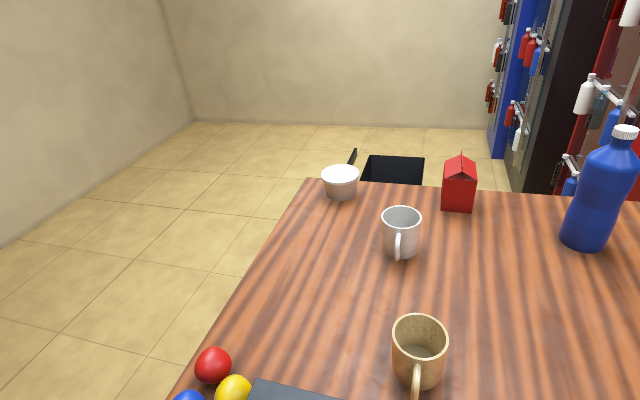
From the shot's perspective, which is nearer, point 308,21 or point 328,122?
point 308,21

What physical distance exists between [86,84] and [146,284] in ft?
6.37

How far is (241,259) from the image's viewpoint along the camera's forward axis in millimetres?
2144

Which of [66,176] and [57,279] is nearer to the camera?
[57,279]

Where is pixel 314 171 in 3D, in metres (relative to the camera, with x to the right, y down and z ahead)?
(-0.046, -0.240, 2.986)

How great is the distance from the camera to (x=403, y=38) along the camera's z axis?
3141mm

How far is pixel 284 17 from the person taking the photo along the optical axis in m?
3.33

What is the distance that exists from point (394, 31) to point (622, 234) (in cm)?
278.6

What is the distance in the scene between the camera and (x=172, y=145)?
12.244 feet

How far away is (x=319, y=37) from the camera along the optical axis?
334.1 centimetres

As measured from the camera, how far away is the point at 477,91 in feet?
10.52

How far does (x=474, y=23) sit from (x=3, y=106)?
11.643 feet

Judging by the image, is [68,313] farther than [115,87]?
No

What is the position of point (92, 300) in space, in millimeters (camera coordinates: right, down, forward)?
(-1264, 559, 1969)

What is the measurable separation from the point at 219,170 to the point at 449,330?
2.79m

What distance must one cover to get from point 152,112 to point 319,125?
1.73m

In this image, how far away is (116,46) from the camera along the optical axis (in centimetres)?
317.6

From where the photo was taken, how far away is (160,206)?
2.73m

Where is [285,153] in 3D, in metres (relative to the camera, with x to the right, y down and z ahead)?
(-0.324, -0.437, 3.328)

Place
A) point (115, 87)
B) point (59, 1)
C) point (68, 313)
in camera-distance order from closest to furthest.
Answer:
point (68, 313)
point (59, 1)
point (115, 87)

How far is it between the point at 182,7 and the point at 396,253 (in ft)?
12.46

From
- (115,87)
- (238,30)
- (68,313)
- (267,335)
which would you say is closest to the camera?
(267,335)

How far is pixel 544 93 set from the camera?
1947mm
